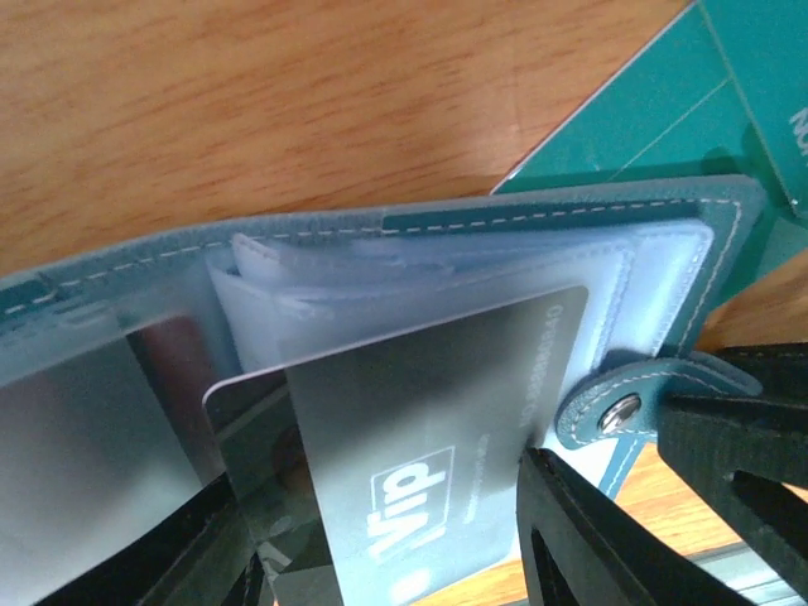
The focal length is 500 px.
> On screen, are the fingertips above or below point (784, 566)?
The fingertips appear above point (784, 566) in the image.
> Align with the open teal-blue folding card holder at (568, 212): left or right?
In this image, the open teal-blue folding card holder at (568, 212) sits on the gripper's right.
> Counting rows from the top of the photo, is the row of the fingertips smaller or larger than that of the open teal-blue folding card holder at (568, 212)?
The row number is larger for the fingertips.
